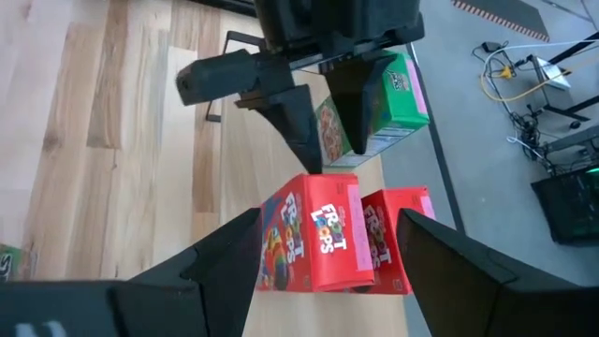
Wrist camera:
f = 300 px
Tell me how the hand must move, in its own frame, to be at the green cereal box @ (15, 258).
Left: 28.3 cm, then down: 12.2 cm, then forward: 14.0 cm.

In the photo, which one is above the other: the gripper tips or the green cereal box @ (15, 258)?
The gripper tips.

